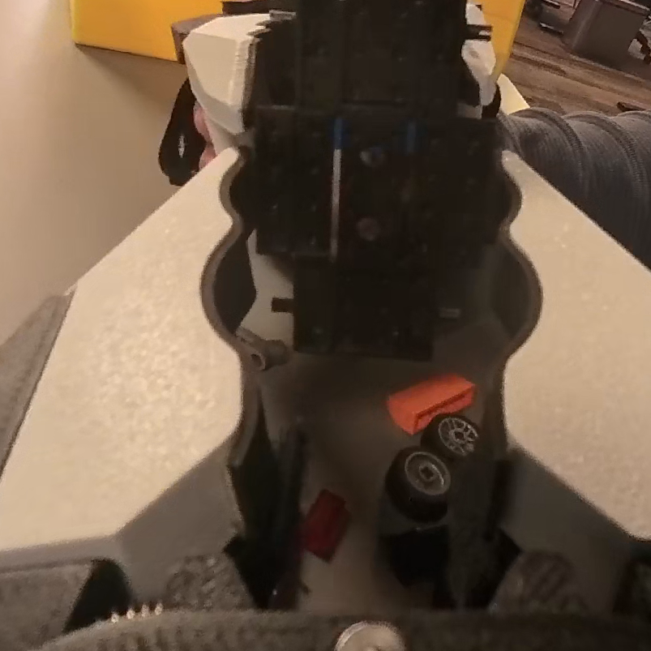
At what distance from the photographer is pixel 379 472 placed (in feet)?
0.69

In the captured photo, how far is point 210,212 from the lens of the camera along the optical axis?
11.0 centimetres

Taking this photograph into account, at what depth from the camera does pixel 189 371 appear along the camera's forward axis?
0.275 ft

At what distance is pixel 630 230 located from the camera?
329mm

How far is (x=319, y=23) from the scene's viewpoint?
0.12m

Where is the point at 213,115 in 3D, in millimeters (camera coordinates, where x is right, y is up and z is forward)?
(-23, 46, 137)

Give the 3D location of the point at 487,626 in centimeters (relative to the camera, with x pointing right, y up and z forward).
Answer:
(1.4, -2.3, 5.7)

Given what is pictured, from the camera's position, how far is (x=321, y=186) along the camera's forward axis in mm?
131

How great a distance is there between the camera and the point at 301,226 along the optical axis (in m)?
0.14

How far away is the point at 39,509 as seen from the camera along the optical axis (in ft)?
0.23

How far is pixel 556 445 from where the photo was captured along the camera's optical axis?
73 mm

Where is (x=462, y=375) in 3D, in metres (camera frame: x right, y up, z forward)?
(0.054, -0.017, 0.255)
